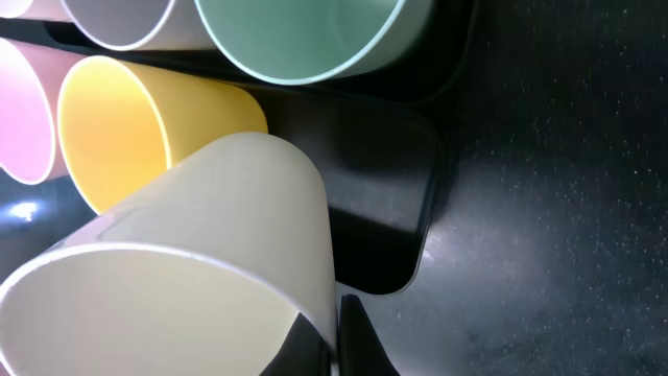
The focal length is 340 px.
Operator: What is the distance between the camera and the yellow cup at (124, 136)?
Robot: Approx. 18.0 cm
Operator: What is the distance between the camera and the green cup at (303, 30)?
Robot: Approx. 16.2 cm
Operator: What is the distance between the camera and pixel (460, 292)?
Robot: Approx. 19.1 cm
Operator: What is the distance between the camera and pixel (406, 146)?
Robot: Approx. 18.1 cm
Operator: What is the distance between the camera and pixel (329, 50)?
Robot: Approx. 16.8 cm
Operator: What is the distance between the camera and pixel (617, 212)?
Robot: Approx. 15.3 cm
